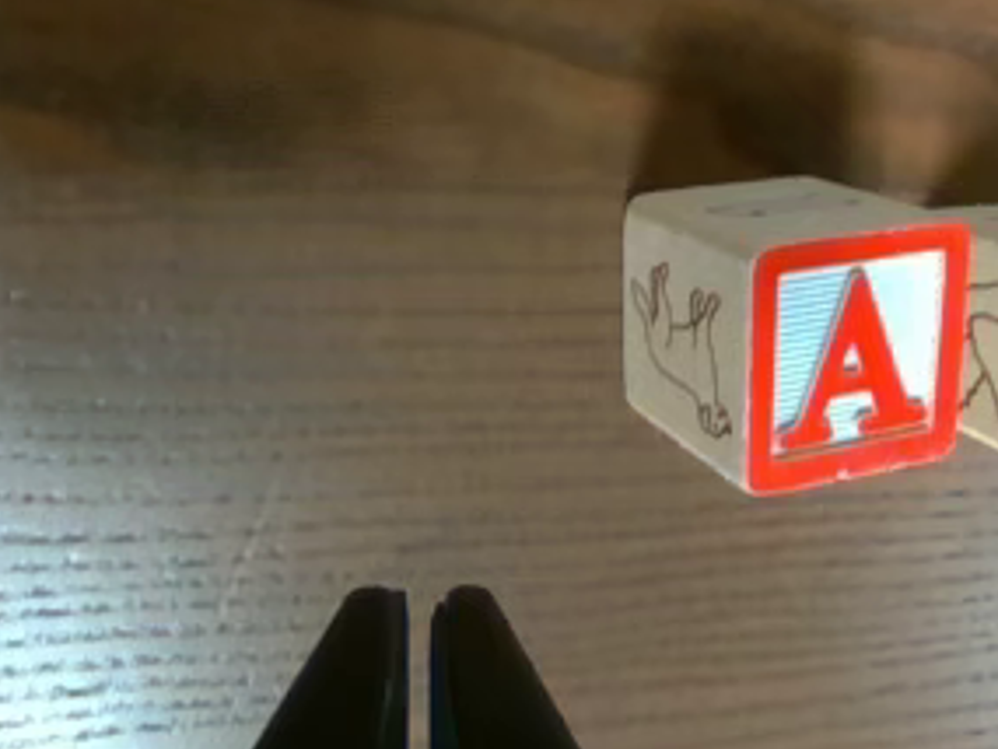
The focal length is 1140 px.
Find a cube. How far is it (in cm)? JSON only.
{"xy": [796, 274], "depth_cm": 12.4}
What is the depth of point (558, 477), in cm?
15.7
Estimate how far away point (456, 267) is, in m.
0.145
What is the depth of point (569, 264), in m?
0.150
